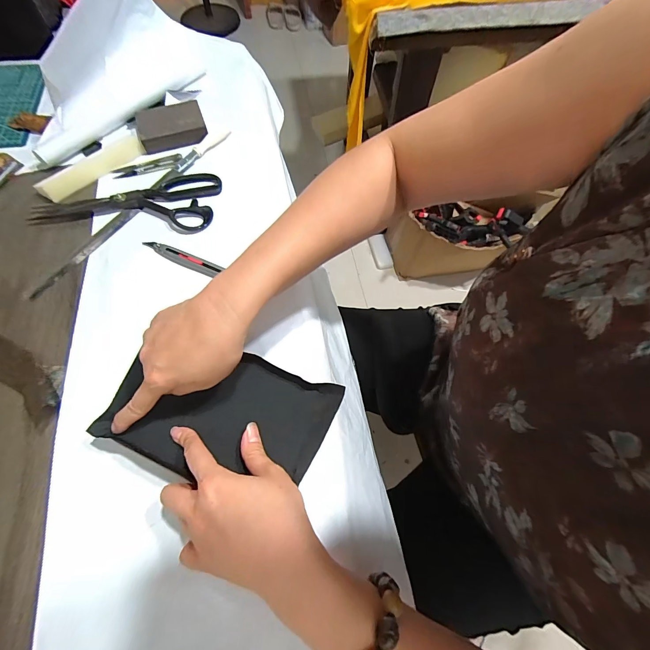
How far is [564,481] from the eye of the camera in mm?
200

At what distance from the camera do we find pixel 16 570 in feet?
0.98

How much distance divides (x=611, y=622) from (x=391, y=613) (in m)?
0.12

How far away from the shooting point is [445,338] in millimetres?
486

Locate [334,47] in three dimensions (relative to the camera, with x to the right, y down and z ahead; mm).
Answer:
(57, -1663, 2035)

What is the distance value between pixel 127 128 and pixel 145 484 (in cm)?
53.6

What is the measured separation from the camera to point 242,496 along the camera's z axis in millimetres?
244

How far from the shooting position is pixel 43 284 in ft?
1.38

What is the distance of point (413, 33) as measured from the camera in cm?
70.0

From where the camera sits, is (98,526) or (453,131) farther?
(98,526)

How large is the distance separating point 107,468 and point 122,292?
0.685 feet

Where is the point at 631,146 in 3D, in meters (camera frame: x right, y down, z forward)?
(0.154, -0.090, 0.171)

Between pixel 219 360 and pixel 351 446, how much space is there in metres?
0.17

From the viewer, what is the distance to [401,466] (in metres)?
1.02

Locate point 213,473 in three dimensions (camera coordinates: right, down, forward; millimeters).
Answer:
(-87, 115, 262)

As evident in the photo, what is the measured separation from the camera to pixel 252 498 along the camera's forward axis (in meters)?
0.24

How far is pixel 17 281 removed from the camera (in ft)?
1.39

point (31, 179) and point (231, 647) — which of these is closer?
point (231, 647)

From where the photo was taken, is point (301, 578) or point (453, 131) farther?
point (453, 131)

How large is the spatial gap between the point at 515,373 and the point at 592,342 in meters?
0.05

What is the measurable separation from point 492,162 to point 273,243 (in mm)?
177

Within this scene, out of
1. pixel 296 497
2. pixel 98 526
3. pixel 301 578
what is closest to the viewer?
pixel 301 578

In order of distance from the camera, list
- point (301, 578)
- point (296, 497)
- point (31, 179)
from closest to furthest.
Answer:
1. point (301, 578)
2. point (296, 497)
3. point (31, 179)
